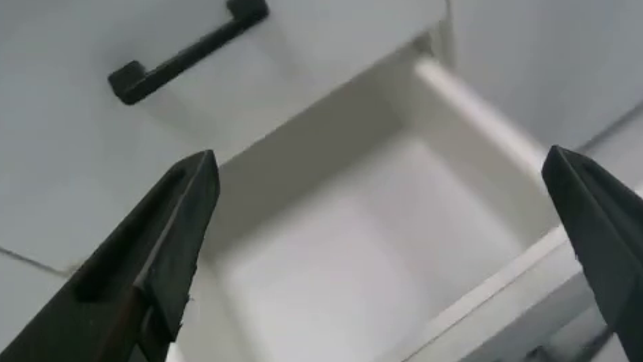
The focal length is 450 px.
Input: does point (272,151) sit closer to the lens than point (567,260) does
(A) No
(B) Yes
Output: A
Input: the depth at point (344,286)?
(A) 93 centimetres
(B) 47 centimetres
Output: B
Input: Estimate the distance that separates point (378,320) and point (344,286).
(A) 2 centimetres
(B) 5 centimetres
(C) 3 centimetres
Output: B
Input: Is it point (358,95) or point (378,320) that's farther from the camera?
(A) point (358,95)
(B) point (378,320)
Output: A
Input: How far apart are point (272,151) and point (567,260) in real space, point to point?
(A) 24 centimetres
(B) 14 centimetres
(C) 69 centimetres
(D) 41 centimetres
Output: D
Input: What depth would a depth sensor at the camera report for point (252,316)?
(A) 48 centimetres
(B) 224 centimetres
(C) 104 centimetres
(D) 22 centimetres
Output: A
